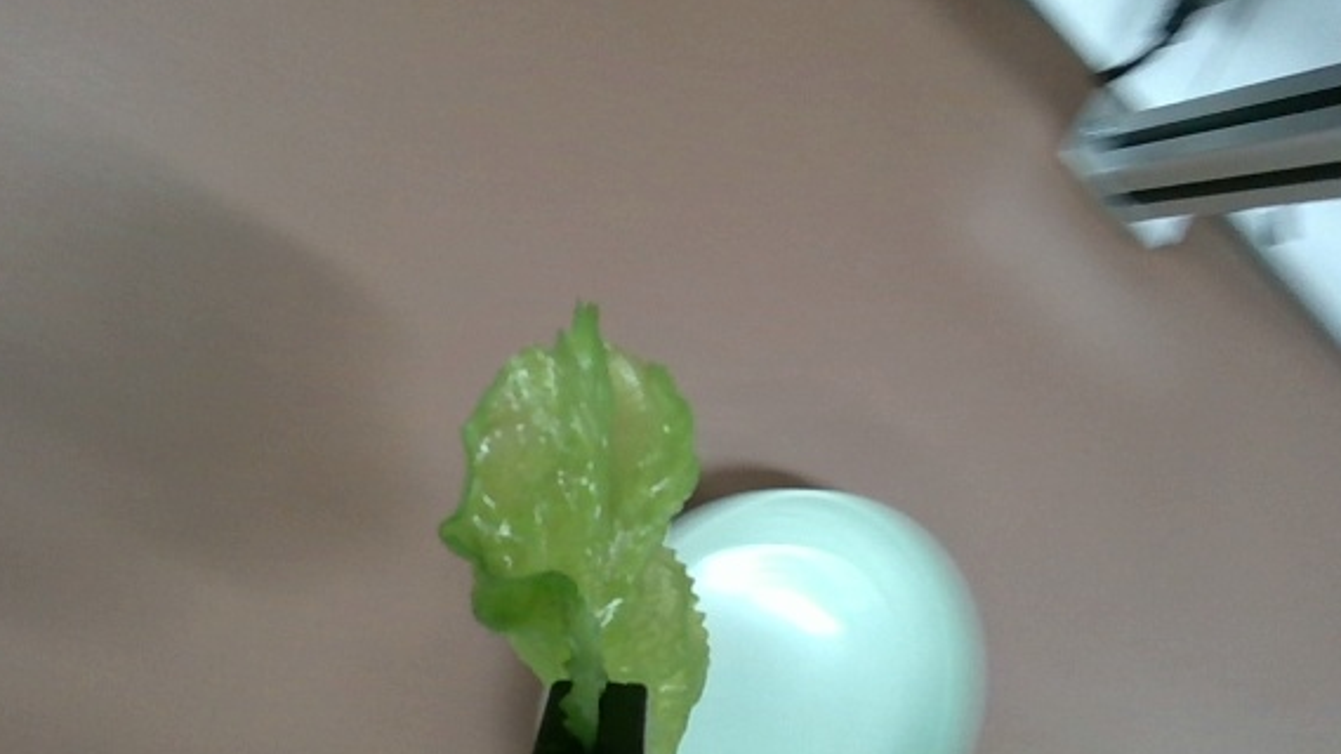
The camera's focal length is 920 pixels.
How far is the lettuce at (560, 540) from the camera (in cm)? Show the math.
Actual span ~ 4.2 cm
Endpoints: (451, 548), (665, 534)
Span in pixels = sqrt((665 - 451)**2 + (548 - 534)**2) = 214 px
Distance from the camera = focal length * actual span / span in pixels = 920 * 4.2 / 214 = 18.1 cm
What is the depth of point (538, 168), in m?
0.356
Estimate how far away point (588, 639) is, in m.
0.175
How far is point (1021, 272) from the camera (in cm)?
44.1
